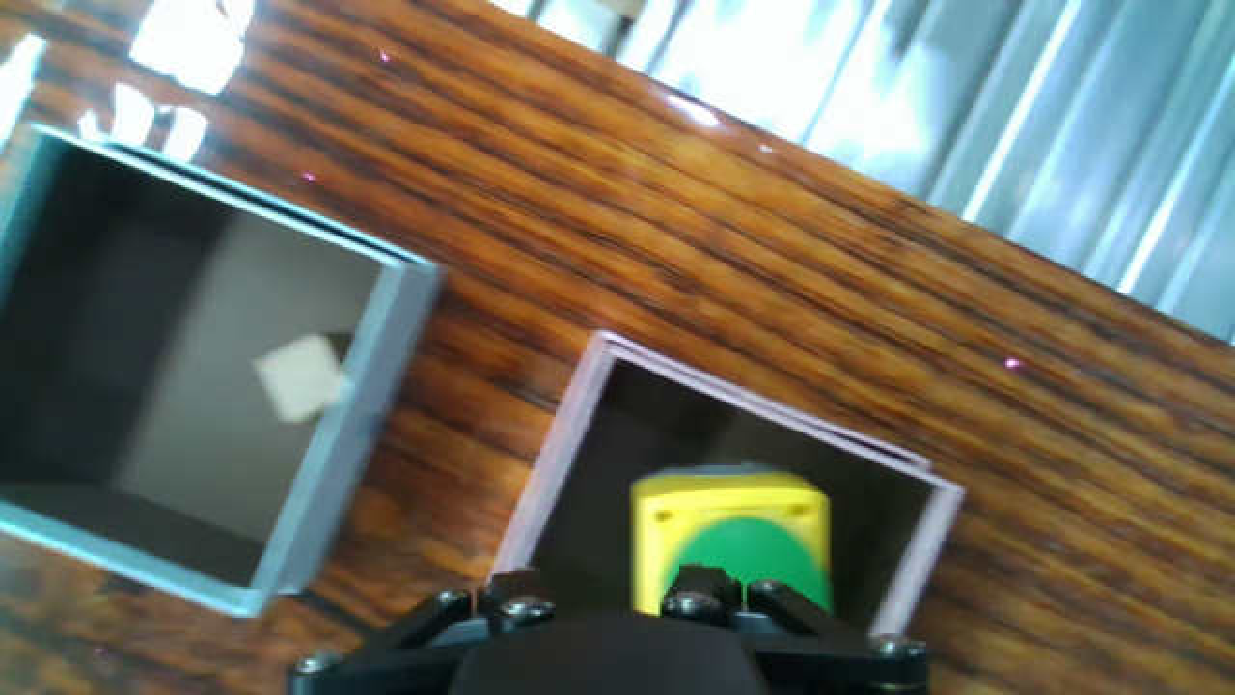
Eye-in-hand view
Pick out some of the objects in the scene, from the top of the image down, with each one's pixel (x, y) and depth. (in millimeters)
small white cube: [301, 379], 363 mm
pink box: [628, 412], 391 mm
light blue box: [141, 441], 392 mm

